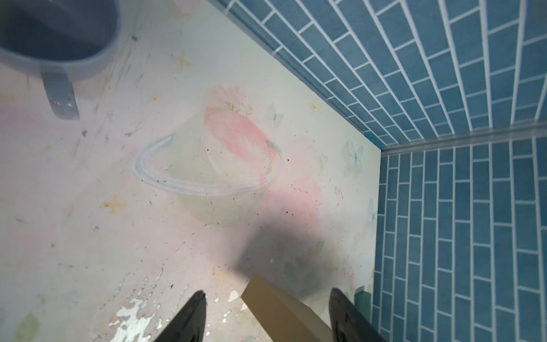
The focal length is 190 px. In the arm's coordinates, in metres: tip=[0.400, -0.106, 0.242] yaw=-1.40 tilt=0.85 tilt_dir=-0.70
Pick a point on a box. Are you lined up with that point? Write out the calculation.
Box: pixel (278, 311)
Where the gripper would land if it went straight down: (154, 232)
Error right in the picture ≈ 0.127 m
Error up in the picture ≈ -0.101 m
Picture right, in the arm's axes = (cos(yaw), sin(yaw)) = (cos(-1.40), sin(-1.40)) = (0.170, -0.985)
Picture up, in the arm's axes = (-sin(yaw), cos(yaw)) = (0.985, 0.170)
Move = error right * picture right + error up * picture up = 0.127 * (0.170, -0.985) + (-0.101) * (0.985, 0.170) = (-0.078, -0.142) m
New position = tip + move = (0.400, -0.106) + (-0.078, -0.142) = (0.322, -0.248) m
Distance to move = sqrt((-0.078)^2 + (-0.142)^2) = 0.162 m
Lined up (within 0.02 m)? 0.162 >= 0.02, so no
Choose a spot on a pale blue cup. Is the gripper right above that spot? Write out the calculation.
Pale blue cup: pixel (59, 38)
Where the gripper would land if it went straight down: (154, 232)
Error right in the picture ≈ -0.094 m
Error up in the picture ≈ 0.206 m
Picture right, in the arm's axes = (cos(yaw), sin(yaw)) = (cos(-1.40), sin(-1.40)) = (0.170, -0.985)
Picture up, in the arm's axes = (-sin(yaw), cos(yaw)) = (0.985, 0.170)
Move = error right * picture right + error up * picture up = -0.094 * (0.170, -0.985) + 0.206 * (0.985, 0.170) = (0.187, 0.128) m
New position = tip + move = (0.400, -0.106) + (0.187, 0.128) = (0.587, 0.022) m
Distance to move = sqrt(0.187^2 + 0.128^2) = 0.227 m
Lined up (within 0.02 m)? 0.227 >= 0.02, so no
